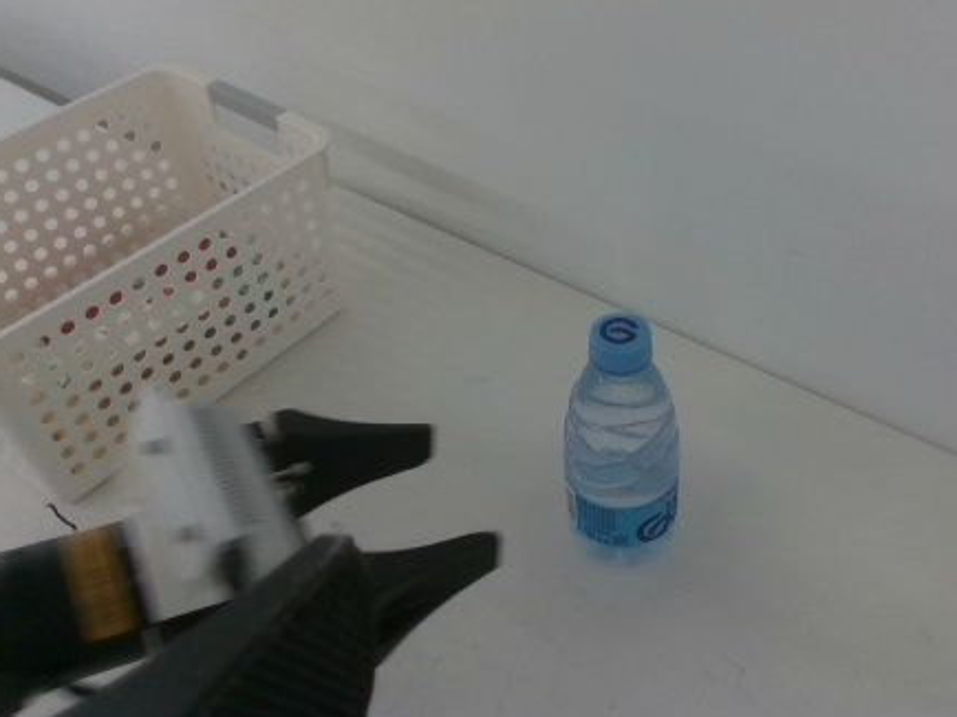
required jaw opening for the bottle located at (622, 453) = 2.3 inches.
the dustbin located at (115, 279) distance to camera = 21.8 inches.
